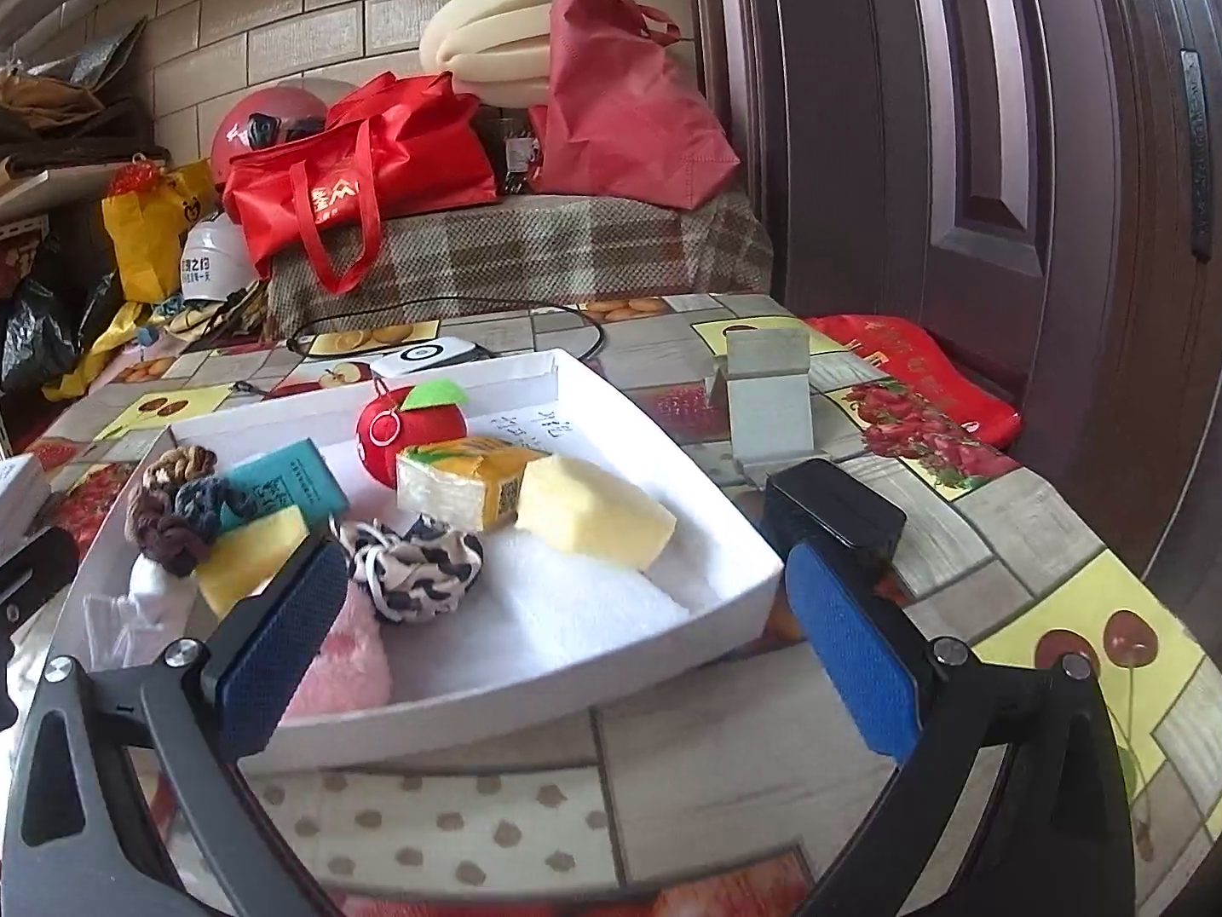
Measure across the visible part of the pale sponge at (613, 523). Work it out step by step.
True size ≈ 6.3 cm
Edge pixels: (522, 482), (664, 546)
Size in pixels = √((664 − 522)² + (546 − 482)²) = 156 px
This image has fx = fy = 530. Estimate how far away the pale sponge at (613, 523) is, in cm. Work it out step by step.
Depth = focal length × true size / size in pixels = 530 × 6.3 / 156 = 21.4 cm
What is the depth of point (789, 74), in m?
0.580
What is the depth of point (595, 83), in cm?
60.9
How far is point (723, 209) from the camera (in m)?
0.633
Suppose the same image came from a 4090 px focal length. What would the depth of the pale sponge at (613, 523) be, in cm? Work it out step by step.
Depth = focal length × true size / size in pixels = 4090 × 6.3 / 156 = 165.2 cm
